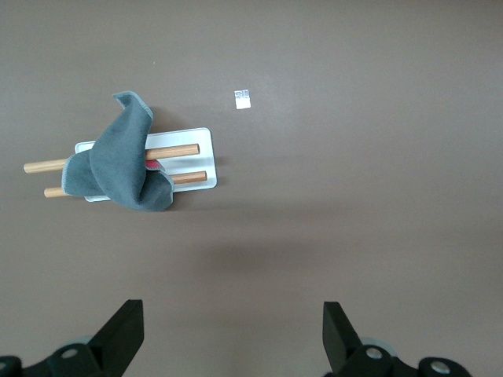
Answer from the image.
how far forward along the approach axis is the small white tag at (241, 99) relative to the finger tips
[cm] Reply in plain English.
Ignoring sideways offset, the small white tag at (241, 99) is ahead of the fingertips along the approach axis by 37.8 centimetres.
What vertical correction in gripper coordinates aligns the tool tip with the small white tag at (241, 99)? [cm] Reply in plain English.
The up/down move of the end effector in its own frame that lines it up with the small white tag at (241, 99) is 19.0 centimetres up.
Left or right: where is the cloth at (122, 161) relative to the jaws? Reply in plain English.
The lateral correction needed for the cloth at (122, 161) is to the left.
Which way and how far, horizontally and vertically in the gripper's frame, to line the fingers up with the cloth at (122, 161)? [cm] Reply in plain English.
The alignment correction needed for the cloth at (122, 161) in the tool frame is 16.0 centimetres left and 8.1 centimetres up.
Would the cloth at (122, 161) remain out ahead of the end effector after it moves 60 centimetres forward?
No
